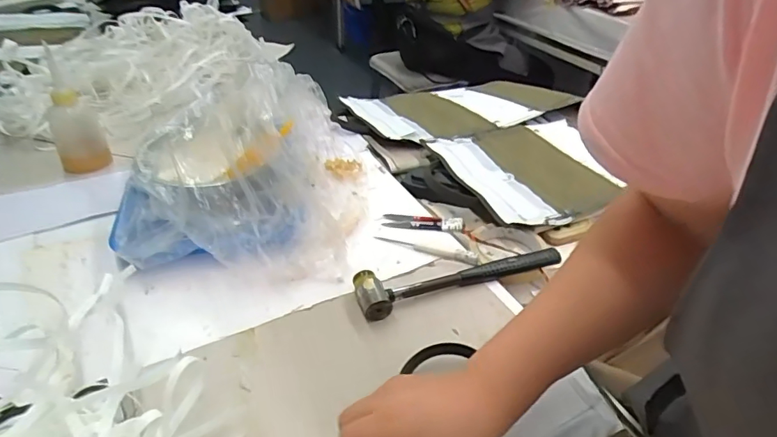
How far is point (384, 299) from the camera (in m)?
0.541
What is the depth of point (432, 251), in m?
0.599
